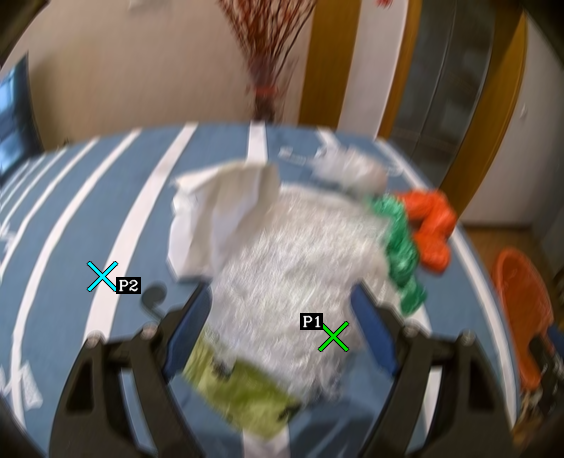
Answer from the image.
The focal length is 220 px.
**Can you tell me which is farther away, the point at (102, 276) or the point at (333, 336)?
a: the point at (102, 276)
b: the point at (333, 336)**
a

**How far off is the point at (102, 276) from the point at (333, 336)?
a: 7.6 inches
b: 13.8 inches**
a

